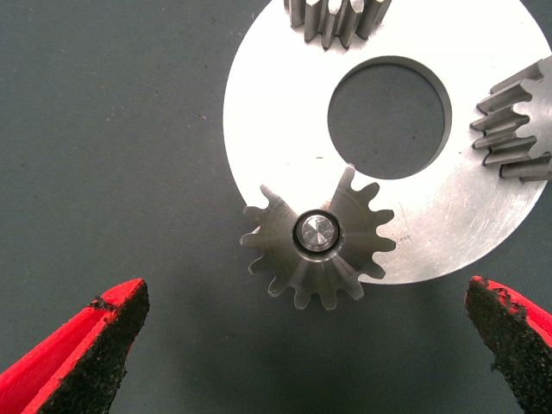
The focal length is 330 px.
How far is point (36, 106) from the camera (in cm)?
15.4
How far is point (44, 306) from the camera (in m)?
0.158
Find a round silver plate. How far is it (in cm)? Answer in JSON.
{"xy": [454, 209], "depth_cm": 14.0}
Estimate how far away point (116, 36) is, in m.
0.151
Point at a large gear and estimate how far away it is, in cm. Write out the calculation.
Location: (316, 247)
Edge pixels: (305, 179), (335, 306)
Apparent size = √((335 − 305)² + (306 − 179)²) = 130 px
Real size ≈ 4.4 cm
Distance from the camera = focal length × real size ÷ apparent size = 330 × 4.4 ÷ 130 = 11.2 cm
